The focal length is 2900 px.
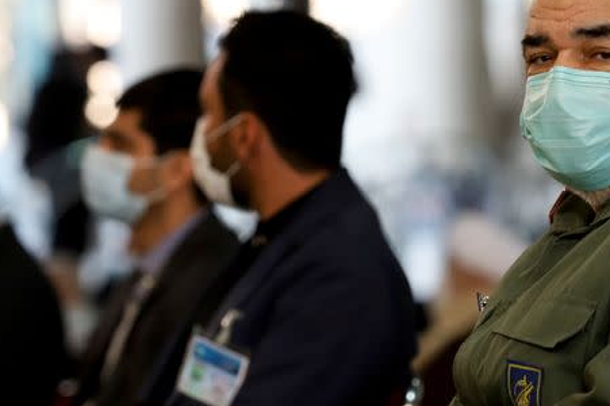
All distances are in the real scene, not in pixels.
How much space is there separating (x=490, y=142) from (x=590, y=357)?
2107 cm

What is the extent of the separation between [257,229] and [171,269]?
88 centimetres

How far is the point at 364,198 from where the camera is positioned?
5.85 metres

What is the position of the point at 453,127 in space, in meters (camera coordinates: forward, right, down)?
(24.54, 1.26, -0.63)

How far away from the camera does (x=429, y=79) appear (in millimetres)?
24536

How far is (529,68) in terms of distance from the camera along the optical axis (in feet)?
14.6

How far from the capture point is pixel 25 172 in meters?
16.9

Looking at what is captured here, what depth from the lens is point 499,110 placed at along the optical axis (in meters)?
25.1

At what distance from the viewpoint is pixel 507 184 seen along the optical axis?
24.8 m

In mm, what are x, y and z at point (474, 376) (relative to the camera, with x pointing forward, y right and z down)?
(4174, 243, 250)

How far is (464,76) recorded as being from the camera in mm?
24638

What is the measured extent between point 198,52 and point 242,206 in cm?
1274

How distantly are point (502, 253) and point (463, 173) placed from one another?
1376 centimetres

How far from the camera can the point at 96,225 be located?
17347 mm

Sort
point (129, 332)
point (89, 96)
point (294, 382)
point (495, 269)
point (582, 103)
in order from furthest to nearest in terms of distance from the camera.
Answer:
1. point (89, 96)
2. point (495, 269)
3. point (129, 332)
4. point (294, 382)
5. point (582, 103)

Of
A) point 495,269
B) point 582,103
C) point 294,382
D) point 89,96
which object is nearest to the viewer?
point 582,103

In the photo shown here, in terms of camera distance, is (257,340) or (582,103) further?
(257,340)

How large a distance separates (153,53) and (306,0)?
249 centimetres

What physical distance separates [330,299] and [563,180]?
1162 millimetres

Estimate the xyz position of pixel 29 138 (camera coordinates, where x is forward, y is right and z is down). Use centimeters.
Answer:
(1691, -160, -37)

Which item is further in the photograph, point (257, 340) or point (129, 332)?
point (129, 332)

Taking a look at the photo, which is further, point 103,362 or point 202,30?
point 202,30

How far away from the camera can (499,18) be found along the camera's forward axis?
84.1 feet
